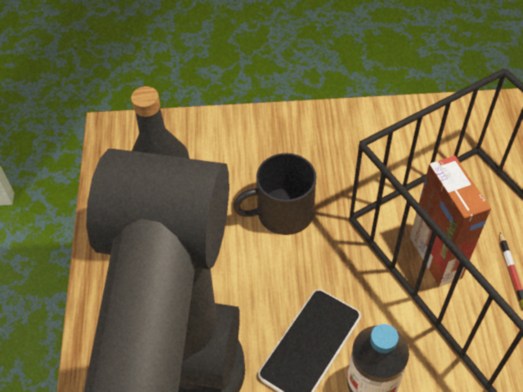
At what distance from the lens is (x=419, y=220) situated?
1015mm

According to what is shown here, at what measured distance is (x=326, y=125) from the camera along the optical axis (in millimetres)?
1194

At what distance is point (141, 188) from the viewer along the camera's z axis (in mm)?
629

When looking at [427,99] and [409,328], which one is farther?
[427,99]

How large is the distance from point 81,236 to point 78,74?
4.861 ft

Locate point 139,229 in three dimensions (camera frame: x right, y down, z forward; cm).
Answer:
(-10.2, 2.8, 62.3)

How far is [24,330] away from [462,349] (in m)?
1.314

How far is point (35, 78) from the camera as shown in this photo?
2.446 meters

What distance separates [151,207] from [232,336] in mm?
293

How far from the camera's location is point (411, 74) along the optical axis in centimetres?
241.7

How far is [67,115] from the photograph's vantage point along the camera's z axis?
2351 mm

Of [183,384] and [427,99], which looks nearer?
[183,384]

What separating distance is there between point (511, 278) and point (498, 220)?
0.094 m

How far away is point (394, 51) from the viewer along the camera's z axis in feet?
8.140

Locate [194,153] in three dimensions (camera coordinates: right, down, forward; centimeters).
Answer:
(-10.6, -6.7, 116.8)

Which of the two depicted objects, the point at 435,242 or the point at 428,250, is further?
the point at 435,242

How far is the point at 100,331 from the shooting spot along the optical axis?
595mm
